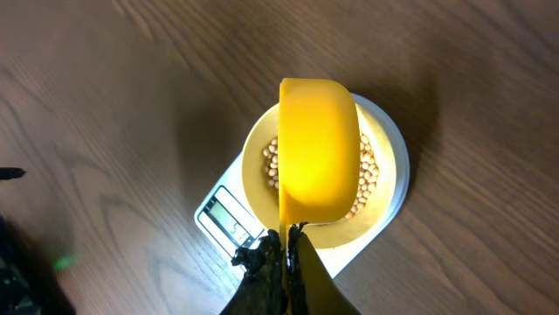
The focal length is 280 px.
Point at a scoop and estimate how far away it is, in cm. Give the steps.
Location: (319, 125)
Edge pixels: (317, 80), (319, 223)
Span in the image = sqrt((319 - 317)^2 + (223 - 80)^2) = 143 px
True span ≈ 5.5 cm
Distance = focal length * true span / span in the image = 280 * 5.5 / 143 = 10.8 cm
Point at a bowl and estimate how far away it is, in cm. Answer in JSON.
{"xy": [330, 235], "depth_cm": 22.4}
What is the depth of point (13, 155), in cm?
44.2
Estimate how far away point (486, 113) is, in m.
0.252
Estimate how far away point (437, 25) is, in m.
0.265
